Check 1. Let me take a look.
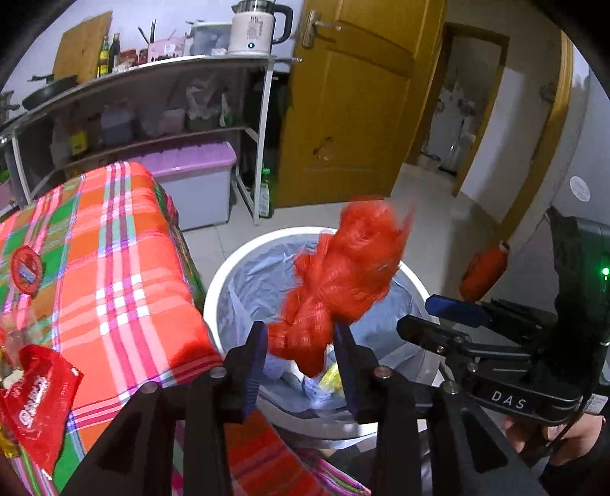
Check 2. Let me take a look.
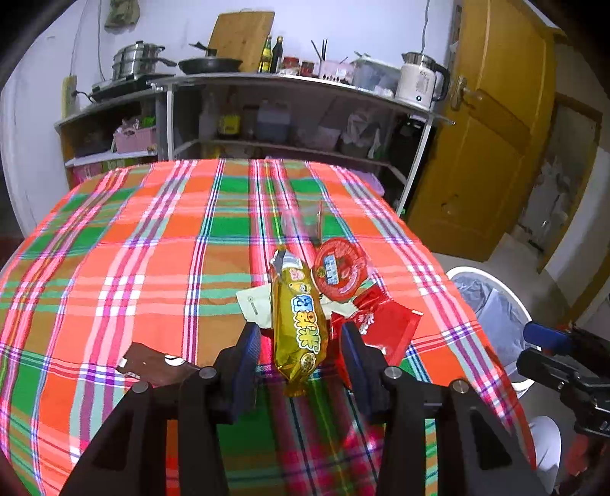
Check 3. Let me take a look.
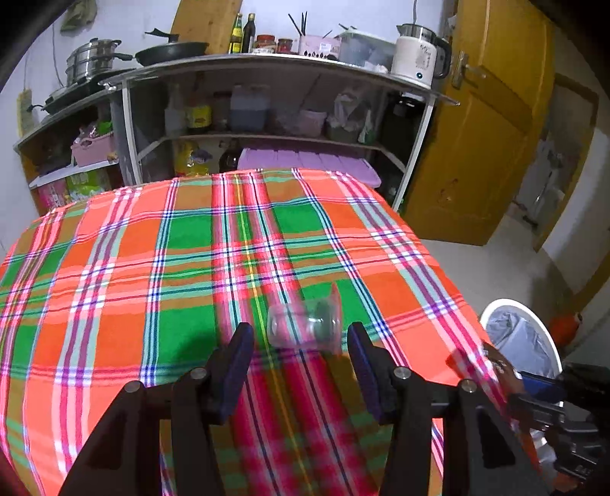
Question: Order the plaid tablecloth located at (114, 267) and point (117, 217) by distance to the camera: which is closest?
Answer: The plaid tablecloth located at (114, 267).

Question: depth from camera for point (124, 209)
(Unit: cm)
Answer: Approximately 21 cm.

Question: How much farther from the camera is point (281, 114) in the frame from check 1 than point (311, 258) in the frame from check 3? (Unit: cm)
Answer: 67 cm.

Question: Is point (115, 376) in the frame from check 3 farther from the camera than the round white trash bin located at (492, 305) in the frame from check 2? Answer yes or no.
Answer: No.

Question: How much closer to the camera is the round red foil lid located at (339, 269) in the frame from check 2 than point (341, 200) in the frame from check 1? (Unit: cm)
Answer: 113 cm.

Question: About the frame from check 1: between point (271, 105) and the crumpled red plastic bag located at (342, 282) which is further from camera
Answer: Point (271, 105).

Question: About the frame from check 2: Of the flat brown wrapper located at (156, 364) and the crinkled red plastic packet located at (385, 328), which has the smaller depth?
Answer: The flat brown wrapper.

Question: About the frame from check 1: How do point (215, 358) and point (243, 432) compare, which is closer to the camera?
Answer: Point (243, 432).

